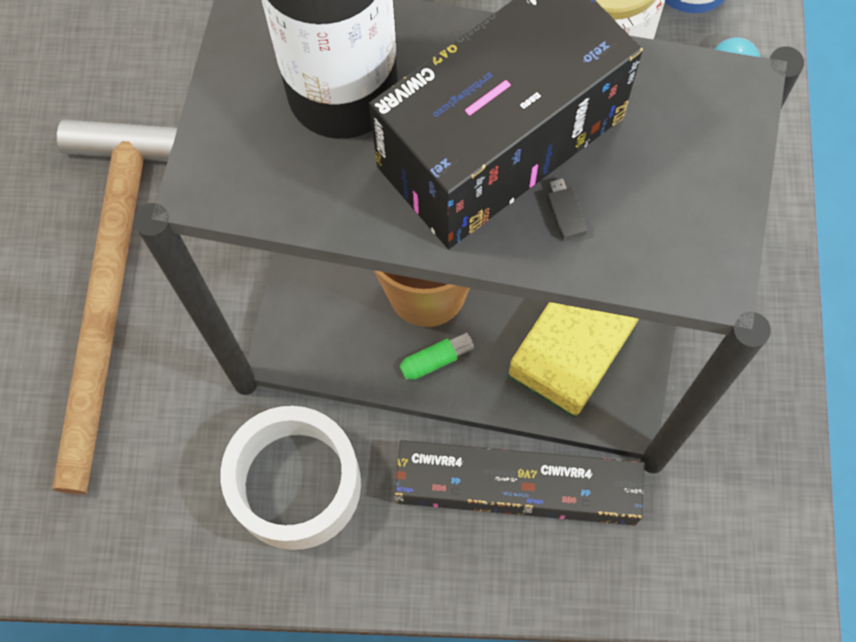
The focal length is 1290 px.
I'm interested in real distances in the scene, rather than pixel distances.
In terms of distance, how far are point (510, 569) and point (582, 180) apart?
0.367m

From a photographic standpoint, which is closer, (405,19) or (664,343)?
(405,19)

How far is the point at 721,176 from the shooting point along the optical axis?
0.671 metres

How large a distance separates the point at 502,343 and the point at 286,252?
1.072ft

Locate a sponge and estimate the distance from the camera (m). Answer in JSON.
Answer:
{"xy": [569, 354], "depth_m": 0.928}

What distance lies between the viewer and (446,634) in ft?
3.030

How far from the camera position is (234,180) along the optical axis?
67.4cm

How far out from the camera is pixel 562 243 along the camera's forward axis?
0.661 meters

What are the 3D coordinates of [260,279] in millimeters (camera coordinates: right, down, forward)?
(-131, -32, 1007)

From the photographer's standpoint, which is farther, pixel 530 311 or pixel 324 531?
pixel 530 311

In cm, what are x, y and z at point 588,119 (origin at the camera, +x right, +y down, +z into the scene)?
(8.0, -10.1, 64.3)

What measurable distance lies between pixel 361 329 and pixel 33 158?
310 millimetres

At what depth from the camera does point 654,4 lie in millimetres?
966

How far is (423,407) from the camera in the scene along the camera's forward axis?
0.957 metres

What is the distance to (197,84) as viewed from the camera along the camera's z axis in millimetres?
692

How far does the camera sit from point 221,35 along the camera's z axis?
70.1 centimetres

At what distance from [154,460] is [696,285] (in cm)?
47.8

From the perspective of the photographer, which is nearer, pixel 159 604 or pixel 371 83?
pixel 371 83
